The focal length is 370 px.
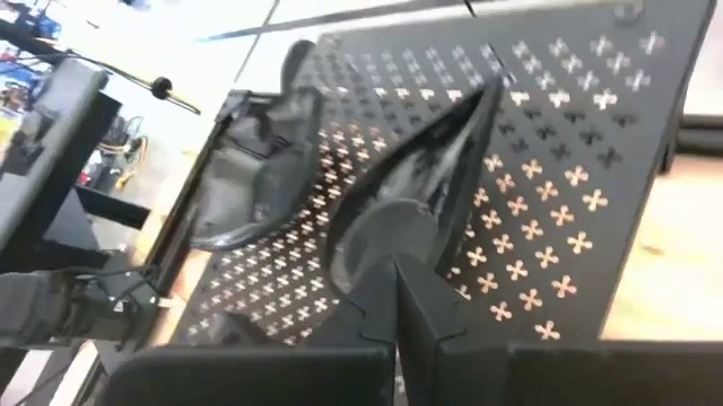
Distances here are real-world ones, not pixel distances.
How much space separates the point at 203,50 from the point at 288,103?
11.665 feet

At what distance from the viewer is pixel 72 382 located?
58.2 centimetres

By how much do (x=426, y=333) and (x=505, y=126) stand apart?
0.115m

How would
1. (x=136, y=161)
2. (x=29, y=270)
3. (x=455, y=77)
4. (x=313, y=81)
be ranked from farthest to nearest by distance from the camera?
1. (x=136, y=161)
2. (x=29, y=270)
3. (x=313, y=81)
4. (x=455, y=77)

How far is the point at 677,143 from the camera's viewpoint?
224mm

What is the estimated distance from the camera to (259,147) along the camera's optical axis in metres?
0.212

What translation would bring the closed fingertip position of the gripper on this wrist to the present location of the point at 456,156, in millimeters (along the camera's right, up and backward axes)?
(25, 37, -26)

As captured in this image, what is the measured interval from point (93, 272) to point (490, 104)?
573mm

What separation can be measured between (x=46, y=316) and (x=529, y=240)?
0.522m

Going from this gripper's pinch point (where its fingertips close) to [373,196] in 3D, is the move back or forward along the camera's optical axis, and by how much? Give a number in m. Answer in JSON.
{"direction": "forward", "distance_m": 0.043}

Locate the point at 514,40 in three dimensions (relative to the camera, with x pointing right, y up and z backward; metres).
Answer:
(0.073, 0.077, -0.170)

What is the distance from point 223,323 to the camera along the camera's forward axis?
0.598 ft

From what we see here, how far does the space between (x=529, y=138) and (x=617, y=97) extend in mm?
32

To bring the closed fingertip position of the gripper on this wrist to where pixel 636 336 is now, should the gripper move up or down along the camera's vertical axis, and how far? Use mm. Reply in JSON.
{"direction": "down", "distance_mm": 58}

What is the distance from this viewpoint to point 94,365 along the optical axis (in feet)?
1.749

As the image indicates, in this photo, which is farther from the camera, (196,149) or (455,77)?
(196,149)

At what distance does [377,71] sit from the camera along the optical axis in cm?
21.9

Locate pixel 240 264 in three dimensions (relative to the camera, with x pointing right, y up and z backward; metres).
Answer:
(-0.074, -0.036, -0.229)

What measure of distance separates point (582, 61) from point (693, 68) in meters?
0.035

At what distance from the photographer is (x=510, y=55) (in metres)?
0.169

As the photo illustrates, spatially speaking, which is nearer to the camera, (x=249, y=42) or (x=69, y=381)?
(x=69, y=381)

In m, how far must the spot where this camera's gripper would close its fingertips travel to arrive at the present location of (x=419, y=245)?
0.028

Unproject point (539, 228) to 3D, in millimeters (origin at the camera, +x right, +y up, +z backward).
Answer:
(66, -8, -134)

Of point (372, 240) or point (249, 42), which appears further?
point (249, 42)

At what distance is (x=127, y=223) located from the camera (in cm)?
123.7

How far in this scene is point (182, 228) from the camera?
0.539 meters

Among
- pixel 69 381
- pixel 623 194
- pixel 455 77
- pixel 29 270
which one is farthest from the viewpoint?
pixel 29 270
